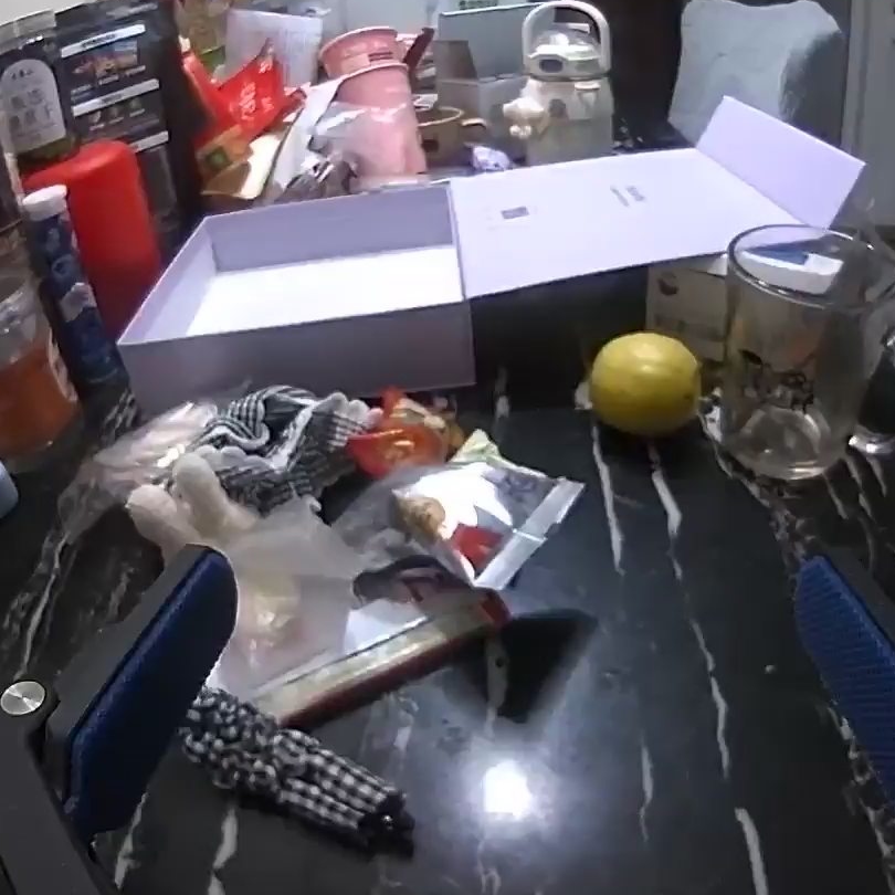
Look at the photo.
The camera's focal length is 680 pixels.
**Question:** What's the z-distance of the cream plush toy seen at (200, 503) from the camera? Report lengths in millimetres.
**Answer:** 268 mm.

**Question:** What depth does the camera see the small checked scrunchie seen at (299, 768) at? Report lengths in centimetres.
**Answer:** 18.9 cm.

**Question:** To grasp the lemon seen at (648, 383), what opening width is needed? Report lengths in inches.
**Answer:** 2.4 in.

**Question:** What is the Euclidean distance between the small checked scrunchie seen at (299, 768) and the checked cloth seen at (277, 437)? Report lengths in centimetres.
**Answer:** 17.5 cm.

